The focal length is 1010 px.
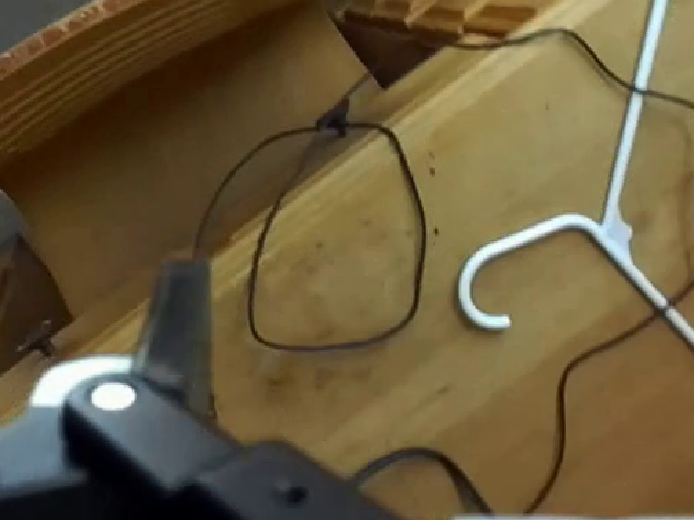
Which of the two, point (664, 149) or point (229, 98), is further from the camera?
point (229, 98)

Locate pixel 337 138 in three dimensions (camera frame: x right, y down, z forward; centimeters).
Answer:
(-0.7, -8.3, 68.5)

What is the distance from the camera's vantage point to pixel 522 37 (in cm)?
64.8

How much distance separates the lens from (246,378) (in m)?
0.667

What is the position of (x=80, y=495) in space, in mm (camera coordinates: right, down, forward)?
(-30, 26, 112)

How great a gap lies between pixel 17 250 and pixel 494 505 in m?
0.749

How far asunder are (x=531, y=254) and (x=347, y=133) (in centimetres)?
14.8

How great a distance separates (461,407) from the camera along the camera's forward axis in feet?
2.320

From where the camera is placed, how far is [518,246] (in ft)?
2.237

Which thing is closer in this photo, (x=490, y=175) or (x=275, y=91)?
(x=490, y=175)

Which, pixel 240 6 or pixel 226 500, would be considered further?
pixel 240 6

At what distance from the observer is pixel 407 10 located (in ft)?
3.200

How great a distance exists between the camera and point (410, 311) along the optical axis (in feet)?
2.227

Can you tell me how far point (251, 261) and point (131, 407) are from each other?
0.535m

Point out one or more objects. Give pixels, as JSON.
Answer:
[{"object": "coat hanger", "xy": [616, 231]}]

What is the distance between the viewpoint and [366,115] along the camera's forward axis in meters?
0.698

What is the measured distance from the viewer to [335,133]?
69.2cm

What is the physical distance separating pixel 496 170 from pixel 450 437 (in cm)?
18.9
